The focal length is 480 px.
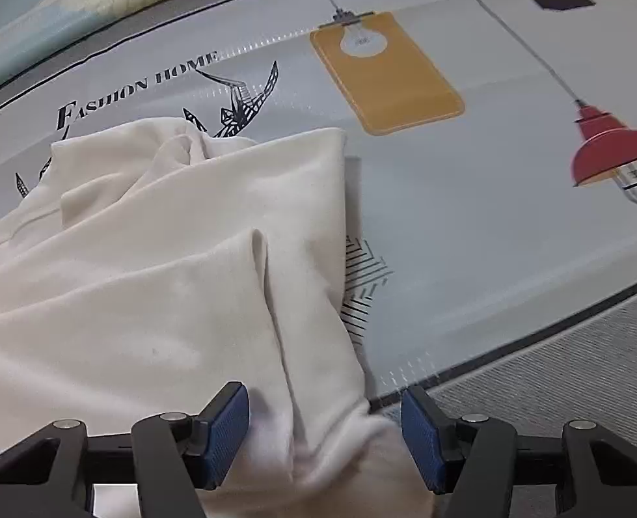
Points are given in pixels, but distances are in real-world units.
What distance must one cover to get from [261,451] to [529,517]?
0.317 ft

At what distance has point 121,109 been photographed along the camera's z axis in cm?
28.8

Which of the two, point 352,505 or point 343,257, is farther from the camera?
point 343,257

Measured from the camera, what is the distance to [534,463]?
0.082 meters

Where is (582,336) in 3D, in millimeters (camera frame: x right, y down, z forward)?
(108, 31, 177)

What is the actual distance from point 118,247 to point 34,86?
9.89 inches

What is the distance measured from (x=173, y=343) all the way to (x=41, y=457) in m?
0.084

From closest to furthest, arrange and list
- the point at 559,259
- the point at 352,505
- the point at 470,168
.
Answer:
1. the point at 352,505
2. the point at 559,259
3. the point at 470,168

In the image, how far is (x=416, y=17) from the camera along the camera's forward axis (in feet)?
0.957

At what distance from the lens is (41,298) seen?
0.603ft

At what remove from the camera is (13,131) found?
12.04 inches

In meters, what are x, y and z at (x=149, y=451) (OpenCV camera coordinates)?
(-0.031, 0.035, 0.081)

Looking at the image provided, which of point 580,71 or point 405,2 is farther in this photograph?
point 405,2

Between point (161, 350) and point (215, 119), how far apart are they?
0.505 feet

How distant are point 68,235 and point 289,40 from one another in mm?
190

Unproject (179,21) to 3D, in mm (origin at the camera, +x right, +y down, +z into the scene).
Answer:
(-107, -183, 332)

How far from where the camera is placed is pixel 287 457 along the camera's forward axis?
136 mm

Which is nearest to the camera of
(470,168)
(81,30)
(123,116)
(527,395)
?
(527,395)

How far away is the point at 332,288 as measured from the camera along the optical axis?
0.166m

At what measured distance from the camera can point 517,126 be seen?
23.4 centimetres

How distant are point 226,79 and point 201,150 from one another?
10.1cm

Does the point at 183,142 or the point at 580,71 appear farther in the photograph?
the point at 580,71

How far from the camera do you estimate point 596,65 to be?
0.252m
